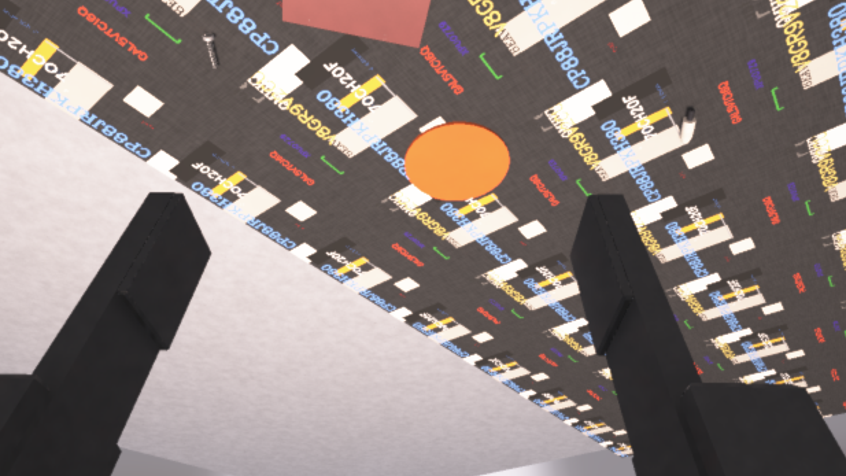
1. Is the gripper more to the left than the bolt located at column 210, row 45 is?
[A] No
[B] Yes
A
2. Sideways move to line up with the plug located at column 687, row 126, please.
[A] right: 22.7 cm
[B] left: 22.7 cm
A
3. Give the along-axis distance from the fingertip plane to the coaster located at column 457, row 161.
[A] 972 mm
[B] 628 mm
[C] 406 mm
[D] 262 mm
D
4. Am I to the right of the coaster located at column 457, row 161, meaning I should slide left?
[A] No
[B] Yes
A
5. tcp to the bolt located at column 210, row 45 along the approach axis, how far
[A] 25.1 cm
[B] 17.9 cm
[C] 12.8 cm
A
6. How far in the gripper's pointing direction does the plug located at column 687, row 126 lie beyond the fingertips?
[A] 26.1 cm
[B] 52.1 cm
A
